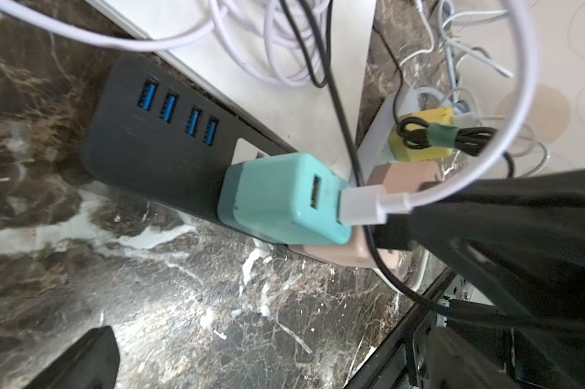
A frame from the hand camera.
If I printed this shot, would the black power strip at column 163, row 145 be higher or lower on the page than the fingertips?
higher
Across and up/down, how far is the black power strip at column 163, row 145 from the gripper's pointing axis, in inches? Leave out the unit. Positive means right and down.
(-1.7, -1.5)
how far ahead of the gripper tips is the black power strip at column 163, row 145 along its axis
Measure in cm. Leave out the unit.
5.5
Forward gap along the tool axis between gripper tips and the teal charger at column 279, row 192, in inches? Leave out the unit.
1.7
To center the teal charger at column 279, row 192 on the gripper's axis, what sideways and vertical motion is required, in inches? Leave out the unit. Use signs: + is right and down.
(0.2, -0.9)
